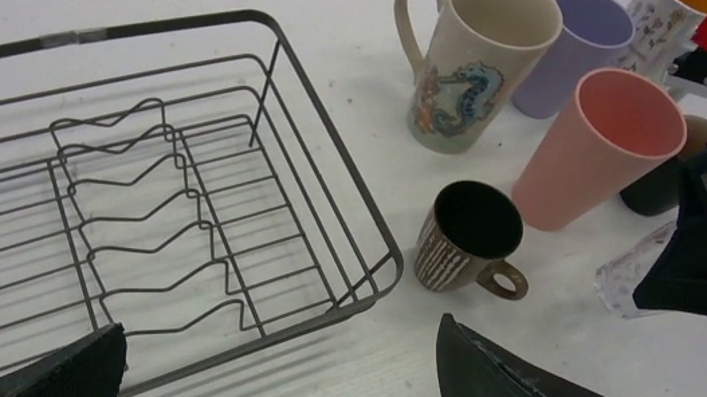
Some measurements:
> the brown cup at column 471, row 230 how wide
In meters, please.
0.071 meters.
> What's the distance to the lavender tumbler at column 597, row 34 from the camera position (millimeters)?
491 millimeters.
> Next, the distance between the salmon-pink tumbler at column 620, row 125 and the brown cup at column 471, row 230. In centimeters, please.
15.5 centimeters.
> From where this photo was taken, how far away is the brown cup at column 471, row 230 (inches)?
16.4 inches.
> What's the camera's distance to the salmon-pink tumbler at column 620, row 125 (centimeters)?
42.6 centimeters.
